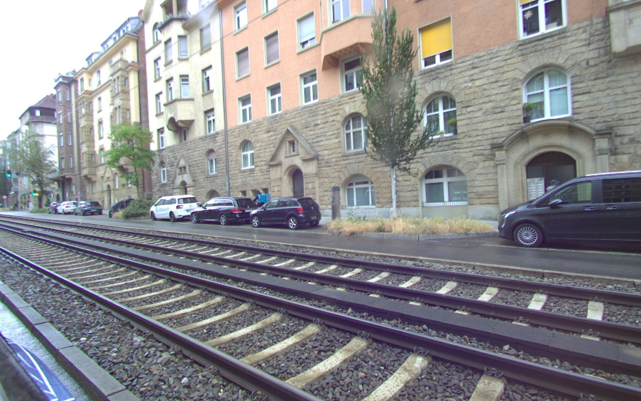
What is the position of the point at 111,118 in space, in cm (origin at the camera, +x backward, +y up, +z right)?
(-4097, 956, -2505)

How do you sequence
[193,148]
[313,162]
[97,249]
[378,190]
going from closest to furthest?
[97,249], [378,190], [313,162], [193,148]

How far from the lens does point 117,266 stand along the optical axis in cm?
827

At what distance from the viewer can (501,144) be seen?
1382 cm

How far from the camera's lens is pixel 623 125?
464 inches

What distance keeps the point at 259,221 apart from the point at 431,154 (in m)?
8.67

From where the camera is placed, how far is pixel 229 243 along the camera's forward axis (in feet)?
37.0

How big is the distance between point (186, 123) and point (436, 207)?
22322 millimetres

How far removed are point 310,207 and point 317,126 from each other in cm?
656

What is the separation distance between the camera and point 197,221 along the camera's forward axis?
20386mm

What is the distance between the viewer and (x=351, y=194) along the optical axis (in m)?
20.0

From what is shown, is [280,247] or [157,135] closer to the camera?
[280,247]

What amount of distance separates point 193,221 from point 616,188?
1902 centimetres

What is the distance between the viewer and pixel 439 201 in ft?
53.8

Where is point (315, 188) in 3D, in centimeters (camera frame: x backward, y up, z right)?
(-2030, 71, -26)

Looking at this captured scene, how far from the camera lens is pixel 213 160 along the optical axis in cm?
2775

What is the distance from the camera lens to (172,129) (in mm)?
30313

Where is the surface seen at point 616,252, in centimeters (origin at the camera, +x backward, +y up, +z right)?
(-825, -119, 691)

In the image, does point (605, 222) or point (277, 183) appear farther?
point (277, 183)

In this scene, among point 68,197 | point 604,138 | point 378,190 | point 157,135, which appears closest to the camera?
point 604,138

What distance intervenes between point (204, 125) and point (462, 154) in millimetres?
20728

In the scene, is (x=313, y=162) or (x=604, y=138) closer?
(x=604, y=138)

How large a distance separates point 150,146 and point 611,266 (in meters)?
36.2
